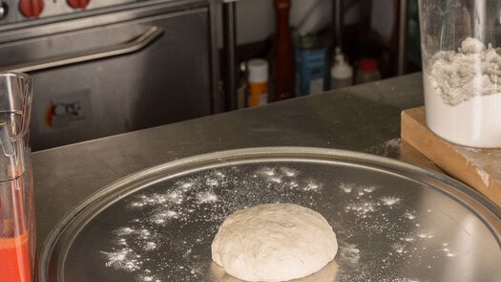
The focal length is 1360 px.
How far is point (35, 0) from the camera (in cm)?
184.8
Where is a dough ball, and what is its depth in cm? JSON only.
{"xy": [274, 243], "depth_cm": 130.3}
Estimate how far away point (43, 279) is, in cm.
129.1
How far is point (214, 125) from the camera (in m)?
1.552
